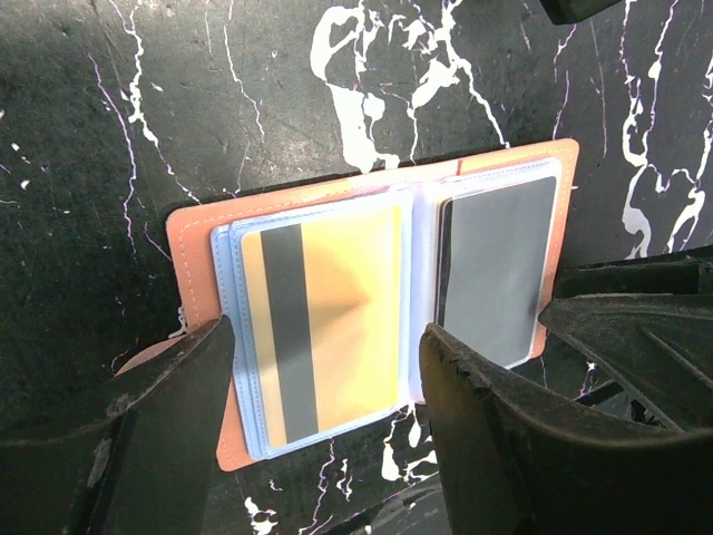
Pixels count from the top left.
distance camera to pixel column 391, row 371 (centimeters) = 18.9
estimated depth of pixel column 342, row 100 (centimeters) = 14.8
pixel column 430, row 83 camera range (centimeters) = 16.0
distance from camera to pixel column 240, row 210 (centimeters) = 14.4
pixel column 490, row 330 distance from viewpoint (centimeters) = 20.7
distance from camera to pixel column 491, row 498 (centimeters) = 8.4
